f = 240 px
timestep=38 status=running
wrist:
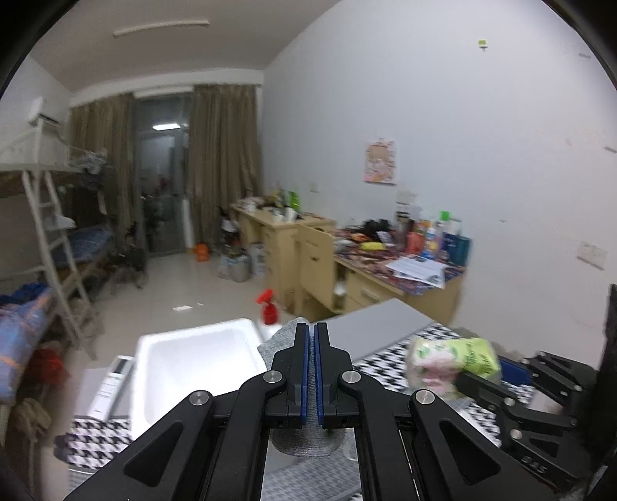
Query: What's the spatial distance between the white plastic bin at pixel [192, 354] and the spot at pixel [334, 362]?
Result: 0.3m
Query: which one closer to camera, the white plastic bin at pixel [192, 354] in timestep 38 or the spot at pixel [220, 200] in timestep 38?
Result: The white plastic bin at pixel [192, 354] in timestep 38
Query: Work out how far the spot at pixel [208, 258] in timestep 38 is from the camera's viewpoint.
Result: 3.1m
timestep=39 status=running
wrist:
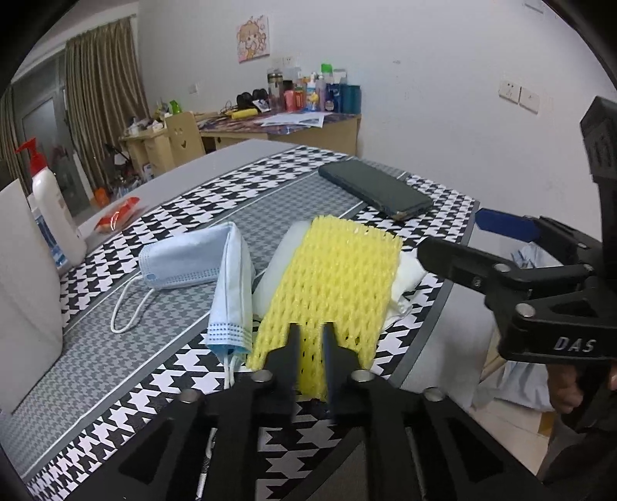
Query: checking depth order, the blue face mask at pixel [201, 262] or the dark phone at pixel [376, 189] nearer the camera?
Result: The blue face mask
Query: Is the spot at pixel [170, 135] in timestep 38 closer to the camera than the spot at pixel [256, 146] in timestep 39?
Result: No
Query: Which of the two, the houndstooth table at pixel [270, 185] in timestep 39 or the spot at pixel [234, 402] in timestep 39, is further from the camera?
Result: The houndstooth table at pixel [270, 185] in timestep 39
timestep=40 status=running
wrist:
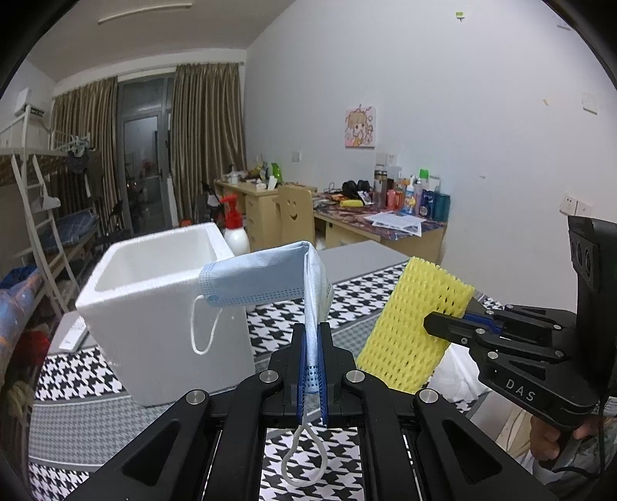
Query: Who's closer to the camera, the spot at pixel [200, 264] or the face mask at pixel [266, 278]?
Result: The face mask at pixel [266, 278]
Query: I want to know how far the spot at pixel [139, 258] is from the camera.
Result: 0.3m
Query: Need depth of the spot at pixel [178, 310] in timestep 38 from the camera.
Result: 1.9m
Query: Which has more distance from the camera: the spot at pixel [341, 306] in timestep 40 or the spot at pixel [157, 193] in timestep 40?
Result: The spot at pixel [157, 193] in timestep 40
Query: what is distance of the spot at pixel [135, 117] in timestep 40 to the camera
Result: 2.2m
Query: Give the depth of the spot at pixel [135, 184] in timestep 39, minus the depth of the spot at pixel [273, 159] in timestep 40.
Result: -0.9m
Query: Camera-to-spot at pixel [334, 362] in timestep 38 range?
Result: 0.1m
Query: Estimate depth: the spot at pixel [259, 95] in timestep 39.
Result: 1.0m
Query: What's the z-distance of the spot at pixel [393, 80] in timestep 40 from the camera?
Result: 1.0m
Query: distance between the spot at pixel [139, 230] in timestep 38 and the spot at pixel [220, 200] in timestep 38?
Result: 1.4m
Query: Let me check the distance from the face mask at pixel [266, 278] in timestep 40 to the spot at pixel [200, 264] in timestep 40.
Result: 0.2m
